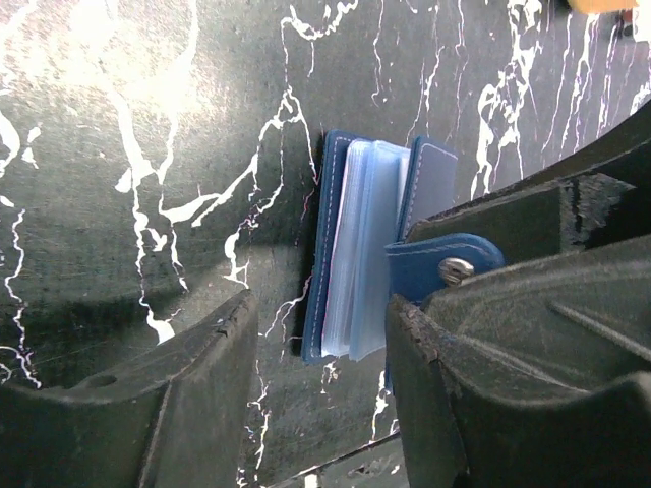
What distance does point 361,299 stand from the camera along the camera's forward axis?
0.19m

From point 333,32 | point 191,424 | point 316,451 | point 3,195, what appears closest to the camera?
point 191,424

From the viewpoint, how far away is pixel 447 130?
245mm

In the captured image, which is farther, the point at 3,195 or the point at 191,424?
the point at 3,195

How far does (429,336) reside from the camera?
10.2cm

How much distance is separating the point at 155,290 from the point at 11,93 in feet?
0.23

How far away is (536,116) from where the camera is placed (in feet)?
1.02

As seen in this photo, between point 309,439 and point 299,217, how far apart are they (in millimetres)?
113

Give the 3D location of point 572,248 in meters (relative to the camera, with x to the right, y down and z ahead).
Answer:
(0.088, 0.002, 0.155)

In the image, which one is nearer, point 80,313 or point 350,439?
point 80,313

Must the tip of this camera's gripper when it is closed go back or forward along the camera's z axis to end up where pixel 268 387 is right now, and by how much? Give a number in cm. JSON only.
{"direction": "forward", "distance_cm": 4.4}

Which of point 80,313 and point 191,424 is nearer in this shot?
point 191,424

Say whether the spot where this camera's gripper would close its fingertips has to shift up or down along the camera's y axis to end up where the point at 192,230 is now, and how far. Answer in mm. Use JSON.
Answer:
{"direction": "up", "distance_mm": 24}

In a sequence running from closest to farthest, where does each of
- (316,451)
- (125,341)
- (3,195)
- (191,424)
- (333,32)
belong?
(191,424) → (3,195) → (125,341) → (333,32) → (316,451)

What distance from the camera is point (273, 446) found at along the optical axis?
7.94 inches

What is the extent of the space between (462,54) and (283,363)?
0.622 feet

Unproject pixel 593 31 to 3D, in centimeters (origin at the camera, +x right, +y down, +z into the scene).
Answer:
(21.6, -17.1, 35.0)

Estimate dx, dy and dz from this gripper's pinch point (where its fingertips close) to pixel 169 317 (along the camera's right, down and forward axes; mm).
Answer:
(-54, 7, 8)

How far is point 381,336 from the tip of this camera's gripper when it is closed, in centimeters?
6.6

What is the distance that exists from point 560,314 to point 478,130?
17.3 centimetres

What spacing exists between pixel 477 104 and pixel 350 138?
0.371 ft

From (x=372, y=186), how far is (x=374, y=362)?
10.4 centimetres

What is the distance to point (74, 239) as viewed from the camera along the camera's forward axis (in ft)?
0.44

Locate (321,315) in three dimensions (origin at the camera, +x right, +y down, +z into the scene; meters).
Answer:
(-0.002, 0.032, 0.197)

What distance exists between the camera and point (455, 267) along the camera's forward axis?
14.6 cm

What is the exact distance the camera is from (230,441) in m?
0.11

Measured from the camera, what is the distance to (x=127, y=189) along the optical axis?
0.14 metres
